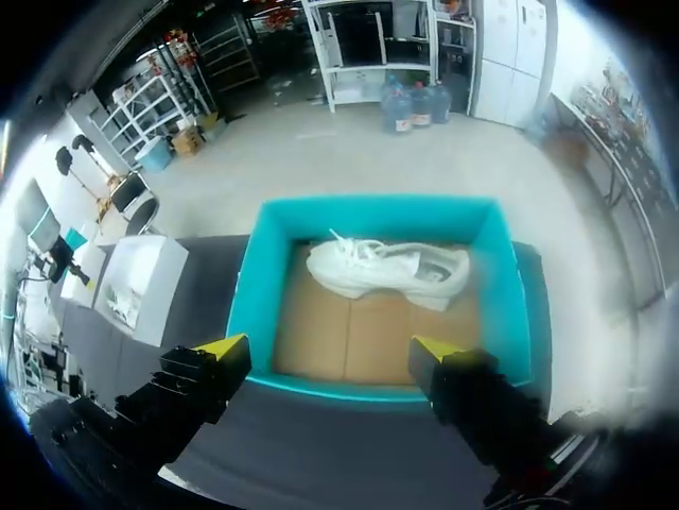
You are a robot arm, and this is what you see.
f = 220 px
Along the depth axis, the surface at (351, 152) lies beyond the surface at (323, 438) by 149 cm.
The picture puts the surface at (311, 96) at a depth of 266 cm.
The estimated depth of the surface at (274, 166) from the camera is 192 cm.
